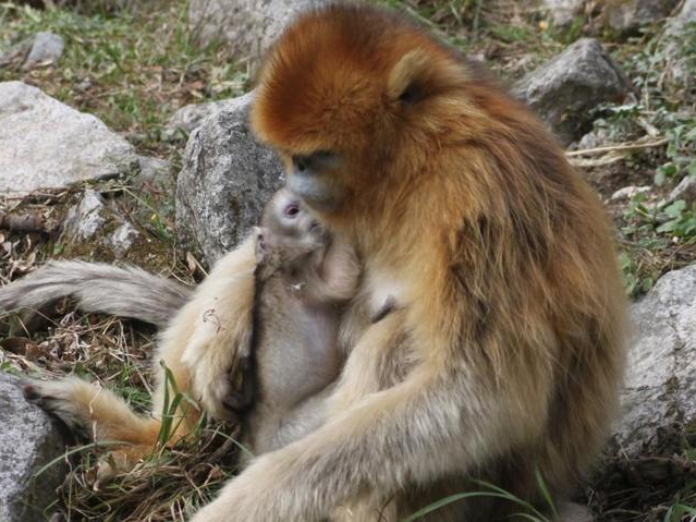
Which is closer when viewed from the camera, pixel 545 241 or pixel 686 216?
pixel 545 241

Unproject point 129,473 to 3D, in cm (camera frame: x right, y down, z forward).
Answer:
(-84, 81, 460)

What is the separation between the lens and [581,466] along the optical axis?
4334 mm

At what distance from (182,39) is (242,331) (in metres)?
4.60

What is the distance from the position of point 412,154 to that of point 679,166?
3.11 metres

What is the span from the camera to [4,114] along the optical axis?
7.16 m

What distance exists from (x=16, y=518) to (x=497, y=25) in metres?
5.73

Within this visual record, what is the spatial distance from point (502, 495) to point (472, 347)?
53 cm

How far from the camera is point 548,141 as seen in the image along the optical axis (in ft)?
13.4

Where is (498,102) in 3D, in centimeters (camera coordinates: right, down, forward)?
(50, -52, 402)

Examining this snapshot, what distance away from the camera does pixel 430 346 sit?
381cm

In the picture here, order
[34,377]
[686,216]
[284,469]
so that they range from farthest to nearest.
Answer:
1. [686,216]
2. [34,377]
3. [284,469]

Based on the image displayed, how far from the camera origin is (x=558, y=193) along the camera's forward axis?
3.98m

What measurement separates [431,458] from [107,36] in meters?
5.90

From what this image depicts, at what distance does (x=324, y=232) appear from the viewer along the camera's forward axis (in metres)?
4.44

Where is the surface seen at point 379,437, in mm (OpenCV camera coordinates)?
(97, 545, 3742)

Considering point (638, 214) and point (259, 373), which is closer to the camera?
point (259, 373)

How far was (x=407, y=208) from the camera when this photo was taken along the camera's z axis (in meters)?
3.90

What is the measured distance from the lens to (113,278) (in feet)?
18.7

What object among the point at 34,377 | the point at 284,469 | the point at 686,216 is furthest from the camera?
the point at 686,216

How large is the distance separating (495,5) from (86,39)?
3003 millimetres

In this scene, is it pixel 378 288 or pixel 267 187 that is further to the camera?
pixel 267 187

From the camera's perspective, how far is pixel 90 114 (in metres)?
7.18
